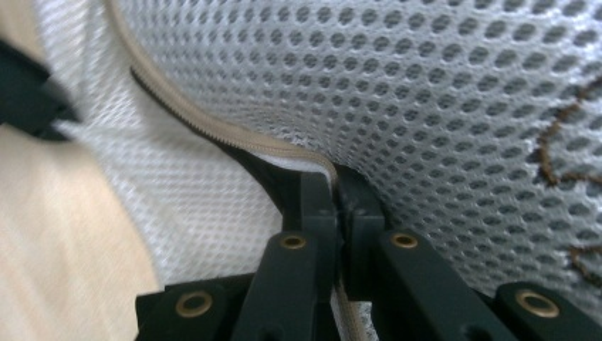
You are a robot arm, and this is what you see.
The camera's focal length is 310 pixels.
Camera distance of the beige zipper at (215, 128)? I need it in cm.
About 10.5 centimeters.
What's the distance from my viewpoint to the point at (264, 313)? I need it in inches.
Roughly 2.0 inches from the viewpoint.
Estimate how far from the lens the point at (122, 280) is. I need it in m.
About 0.126 meters from the camera.
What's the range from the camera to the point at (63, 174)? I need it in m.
It's 0.130 meters away.
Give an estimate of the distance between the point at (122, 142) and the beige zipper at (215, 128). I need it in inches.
About 1.4 inches, straight-line.
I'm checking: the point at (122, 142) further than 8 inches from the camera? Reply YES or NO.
NO
